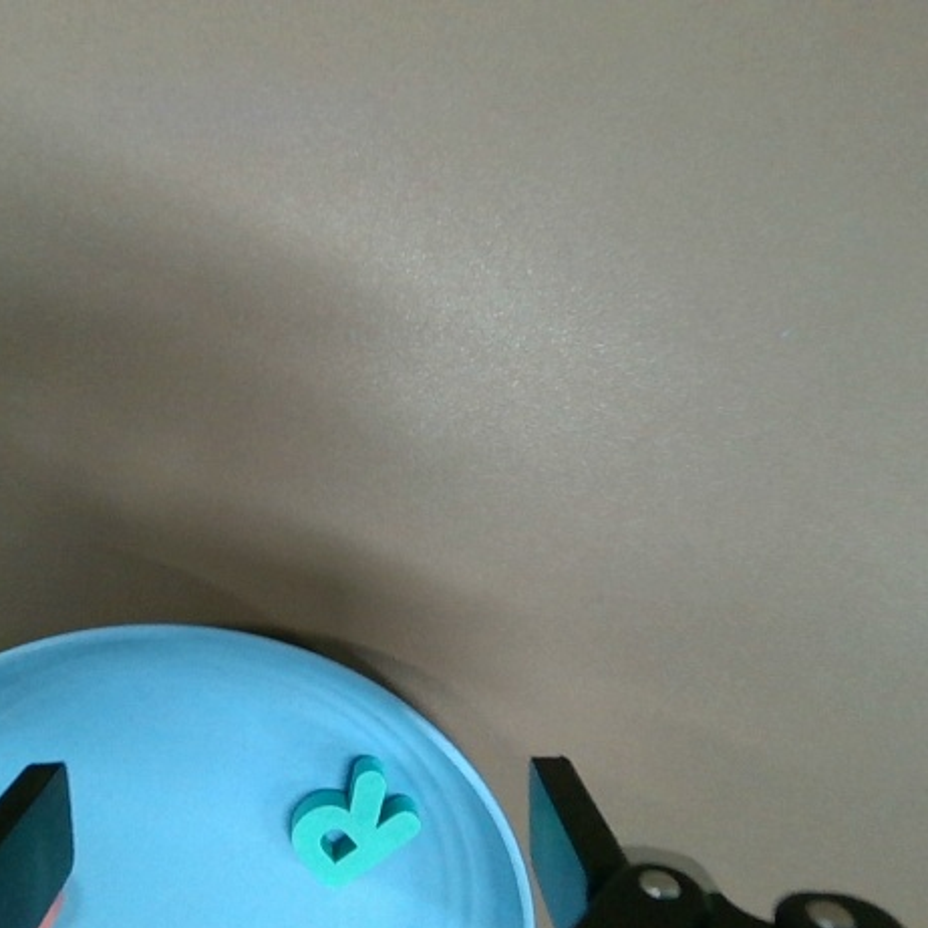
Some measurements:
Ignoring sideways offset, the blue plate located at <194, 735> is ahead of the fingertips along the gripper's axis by 49 mm.
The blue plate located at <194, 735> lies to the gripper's left.
